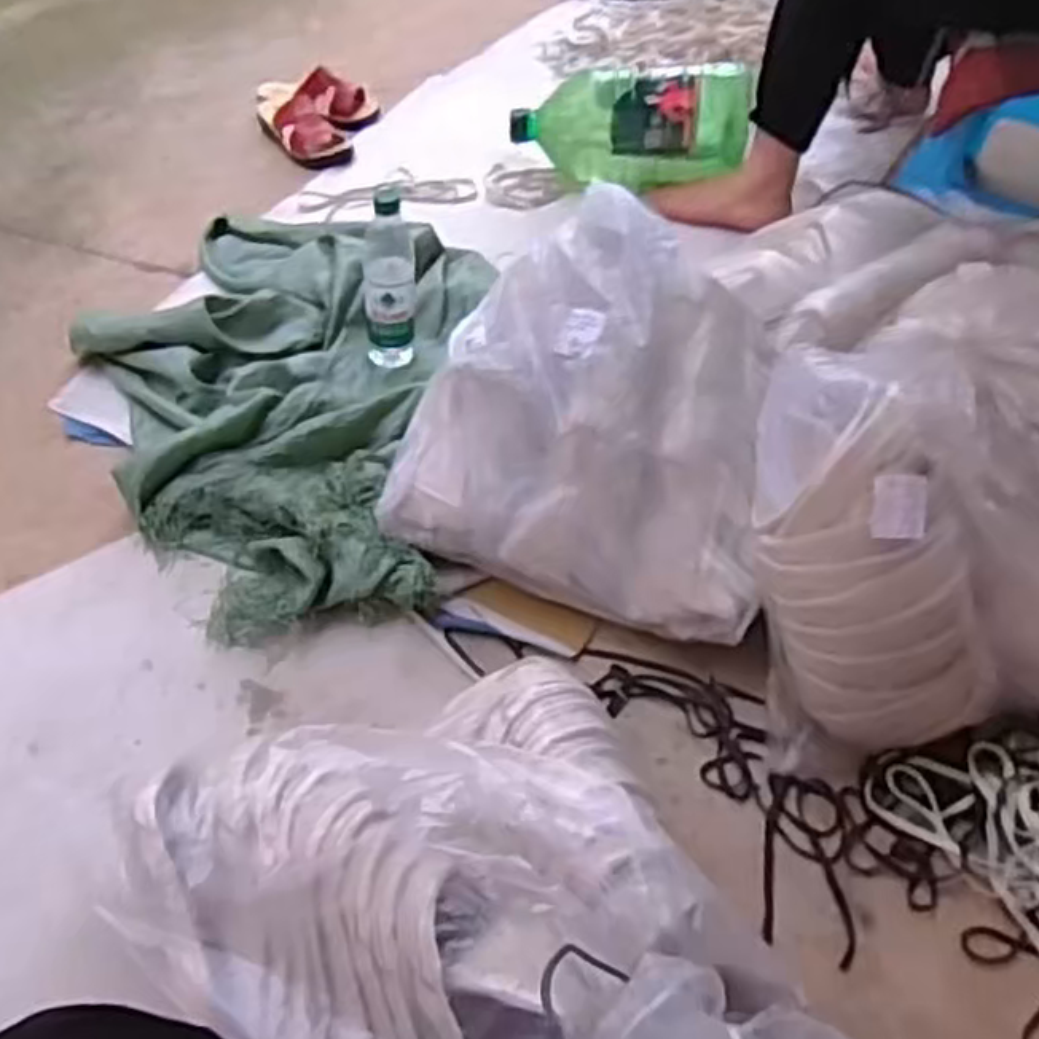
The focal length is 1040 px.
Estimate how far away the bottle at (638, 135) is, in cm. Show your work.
Endpoints: (524, 132), (751, 126)
Actual size ~ 33.9 cm
Apparent size = sqrt((751 - 524)**2 + (132 - 126)**2) = 227 px
Depth = focal length * actual size / apparent size = 1040 * 33.9 / 227 = 155.3 cm
